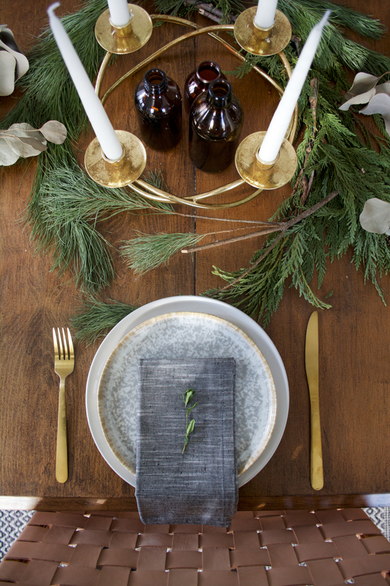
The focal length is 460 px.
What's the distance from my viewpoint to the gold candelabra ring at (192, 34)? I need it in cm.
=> The camera sees the gold candelabra ring at (192, 34) at a depth of 66.3 centimetres.
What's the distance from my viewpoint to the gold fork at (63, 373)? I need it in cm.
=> The camera sees the gold fork at (63, 373) at a depth of 66.5 centimetres.
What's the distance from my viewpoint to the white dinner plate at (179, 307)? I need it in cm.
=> The camera sees the white dinner plate at (179, 307) at a depth of 63.8 centimetres.
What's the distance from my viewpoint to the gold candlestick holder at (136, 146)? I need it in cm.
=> The camera sees the gold candlestick holder at (136, 146) at a depth of 53.9 centimetres.
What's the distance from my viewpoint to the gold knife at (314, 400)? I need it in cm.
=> The camera sees the gold knife at (314, 400) at a depth of 65.2 centimetres.
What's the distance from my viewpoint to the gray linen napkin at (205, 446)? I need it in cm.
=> The camera sees the gray linen napkin at (205, 446) at a depth of 56.8 centimetres.
